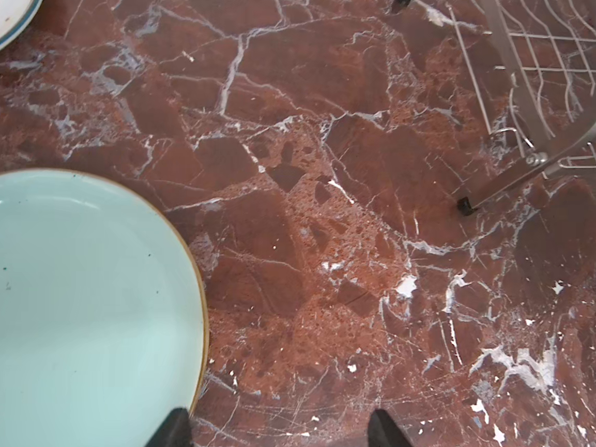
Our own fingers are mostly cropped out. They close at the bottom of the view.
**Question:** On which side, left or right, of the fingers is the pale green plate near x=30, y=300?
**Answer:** Left.

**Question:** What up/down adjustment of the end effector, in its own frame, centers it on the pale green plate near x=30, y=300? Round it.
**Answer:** Down: 0.04 m.

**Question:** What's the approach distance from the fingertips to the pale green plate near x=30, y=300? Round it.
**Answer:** 0.11 m.

